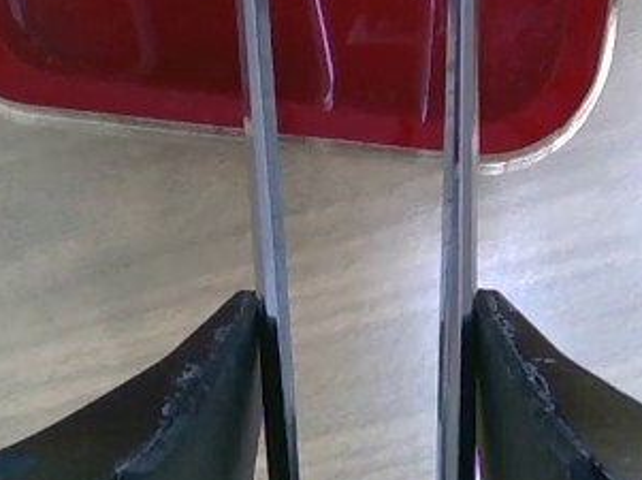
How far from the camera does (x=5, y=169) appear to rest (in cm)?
23.4

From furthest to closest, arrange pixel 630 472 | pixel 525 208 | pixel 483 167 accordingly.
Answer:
pixel 525 208, pixel 483 167, pixel 630 472

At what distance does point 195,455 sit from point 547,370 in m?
0.04

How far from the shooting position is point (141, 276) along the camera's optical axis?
23.9 centimetres

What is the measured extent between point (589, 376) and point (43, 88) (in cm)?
16.2

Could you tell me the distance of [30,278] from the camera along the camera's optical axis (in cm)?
24.2

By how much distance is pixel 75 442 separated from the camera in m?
0.08

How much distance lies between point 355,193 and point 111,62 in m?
0.07

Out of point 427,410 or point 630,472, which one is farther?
point 427,410

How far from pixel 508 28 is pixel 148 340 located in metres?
0.13

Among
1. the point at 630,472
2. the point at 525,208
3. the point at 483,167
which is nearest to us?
the point at 630,472

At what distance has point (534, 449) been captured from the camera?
0.298ft

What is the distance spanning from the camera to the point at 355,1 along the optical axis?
211mm

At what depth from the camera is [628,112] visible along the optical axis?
21.6 centimetres

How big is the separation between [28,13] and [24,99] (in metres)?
0.03

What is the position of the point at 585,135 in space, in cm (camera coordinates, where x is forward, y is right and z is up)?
(21.8, 7.1, 2.8)

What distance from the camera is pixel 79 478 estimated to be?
7.2cm

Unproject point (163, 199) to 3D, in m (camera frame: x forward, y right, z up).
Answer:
(0.233, -0.043, 0.011)

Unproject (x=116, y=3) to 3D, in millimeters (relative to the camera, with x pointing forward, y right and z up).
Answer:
(217, -53, 61)

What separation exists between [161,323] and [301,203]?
54 mm

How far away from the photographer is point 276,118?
220 millimetres

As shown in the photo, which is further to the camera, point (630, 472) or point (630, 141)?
point (630, 141)

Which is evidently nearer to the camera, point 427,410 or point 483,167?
point 483,167
